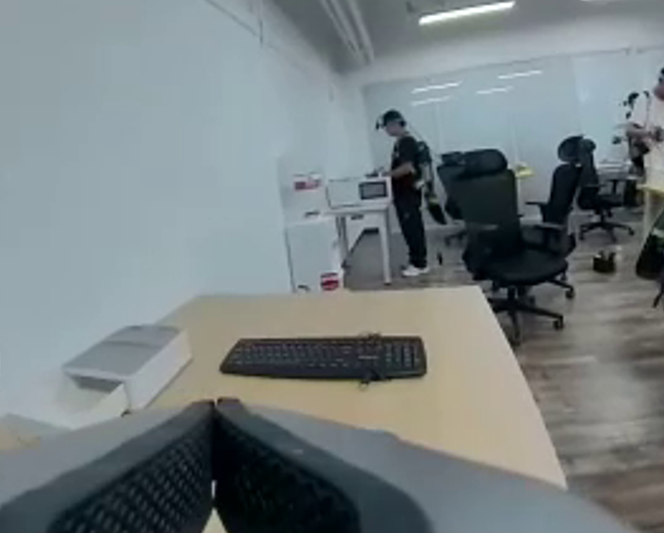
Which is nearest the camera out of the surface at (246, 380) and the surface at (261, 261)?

The surface at (246, 380).

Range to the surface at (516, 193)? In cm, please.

258.8 cm.

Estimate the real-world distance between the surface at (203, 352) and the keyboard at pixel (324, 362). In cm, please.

32.3 cm.

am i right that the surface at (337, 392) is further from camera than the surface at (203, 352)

Nope.

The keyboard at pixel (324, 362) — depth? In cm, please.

82.1 cm.

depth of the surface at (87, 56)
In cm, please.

82.1 cm.

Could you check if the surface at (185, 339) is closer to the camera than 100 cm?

Yep.

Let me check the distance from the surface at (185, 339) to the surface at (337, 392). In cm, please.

38.1 cm.

